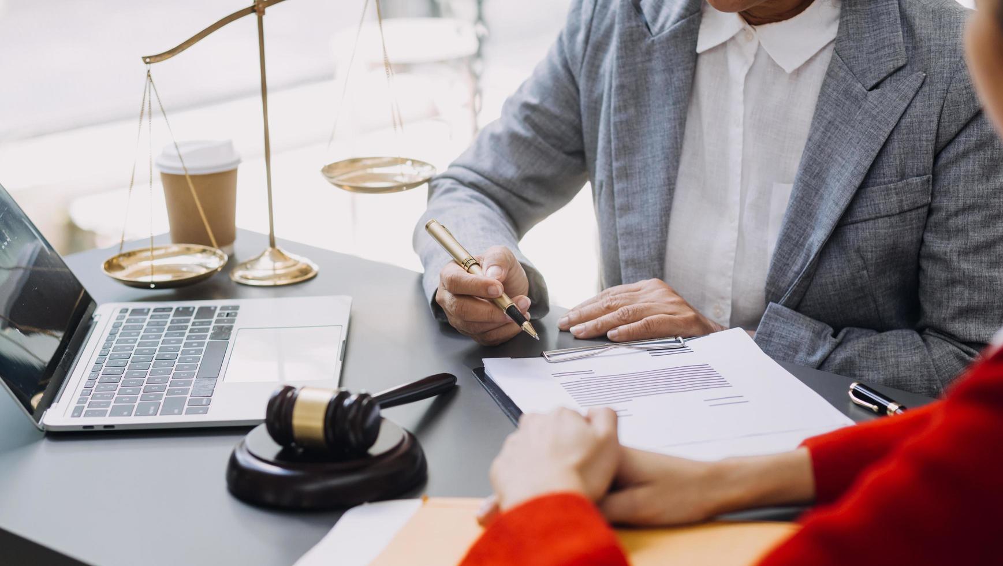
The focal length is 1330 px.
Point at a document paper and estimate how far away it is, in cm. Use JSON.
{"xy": [679, 397], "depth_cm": 99.1}
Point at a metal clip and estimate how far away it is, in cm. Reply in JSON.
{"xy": [612, 345], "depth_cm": 110.0}
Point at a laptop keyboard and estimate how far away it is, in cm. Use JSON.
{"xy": [157, 361], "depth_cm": 104.7}
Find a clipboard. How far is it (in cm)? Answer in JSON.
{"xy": [506, 398], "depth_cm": 100.6}
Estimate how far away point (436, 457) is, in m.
0.93
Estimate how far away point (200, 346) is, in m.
1.08
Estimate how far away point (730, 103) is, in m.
1.31
